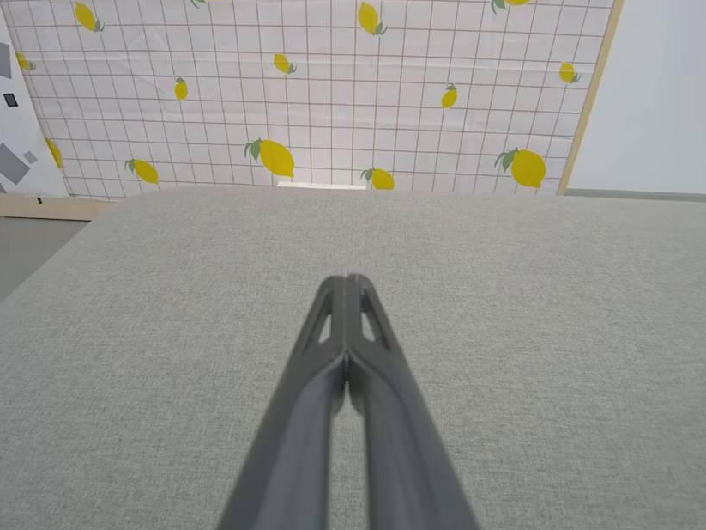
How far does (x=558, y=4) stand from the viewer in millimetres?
802

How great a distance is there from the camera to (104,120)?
0.948 meters

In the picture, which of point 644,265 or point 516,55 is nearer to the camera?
point 644,265

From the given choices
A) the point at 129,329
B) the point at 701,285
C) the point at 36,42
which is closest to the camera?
the point at 129,329

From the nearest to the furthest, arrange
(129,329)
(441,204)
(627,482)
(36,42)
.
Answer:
1. (627,482)
2. (129,329)
3. (441,204)
4. (36,42)

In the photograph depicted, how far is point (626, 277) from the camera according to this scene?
34.7cm

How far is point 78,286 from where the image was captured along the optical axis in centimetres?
34.2

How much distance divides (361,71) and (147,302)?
2.406 feet

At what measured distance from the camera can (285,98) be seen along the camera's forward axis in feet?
2.987

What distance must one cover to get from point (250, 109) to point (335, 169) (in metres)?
0.239

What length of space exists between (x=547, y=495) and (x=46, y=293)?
391 millimetres

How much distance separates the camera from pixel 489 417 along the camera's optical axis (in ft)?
0.790

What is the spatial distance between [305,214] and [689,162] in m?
1.231

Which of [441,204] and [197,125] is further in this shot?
[197,125]

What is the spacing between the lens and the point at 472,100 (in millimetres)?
906

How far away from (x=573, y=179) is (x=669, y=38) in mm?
385

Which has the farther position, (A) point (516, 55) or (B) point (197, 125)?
(B) point (197, 125)

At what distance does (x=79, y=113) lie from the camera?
940mm

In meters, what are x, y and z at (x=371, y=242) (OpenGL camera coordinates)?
(0.017, 0.021, -0.383)

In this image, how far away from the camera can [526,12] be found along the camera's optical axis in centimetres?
81.0

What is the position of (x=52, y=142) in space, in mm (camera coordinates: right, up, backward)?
(-749, 308, -984)

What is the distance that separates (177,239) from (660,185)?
52.24 inches

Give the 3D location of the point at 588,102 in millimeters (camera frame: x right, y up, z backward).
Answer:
(503, 347, -902)
